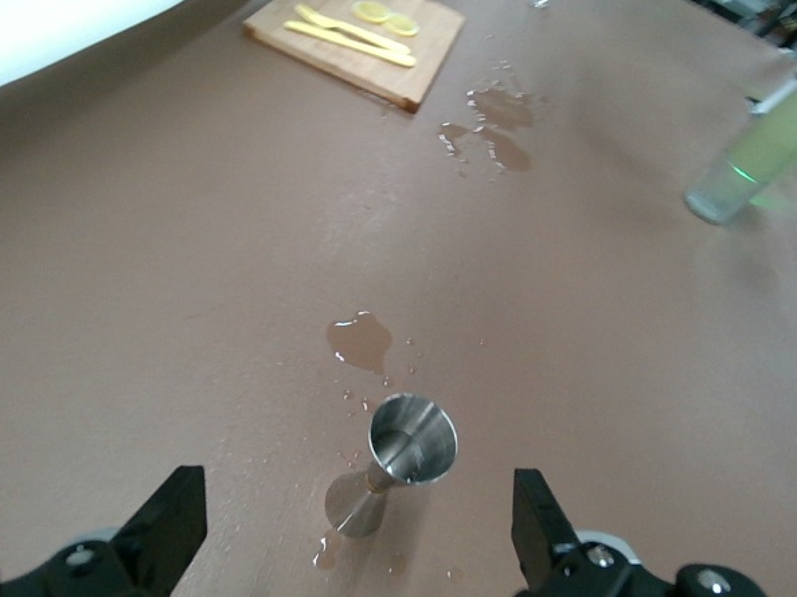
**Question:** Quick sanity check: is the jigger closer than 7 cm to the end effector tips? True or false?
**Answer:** False.

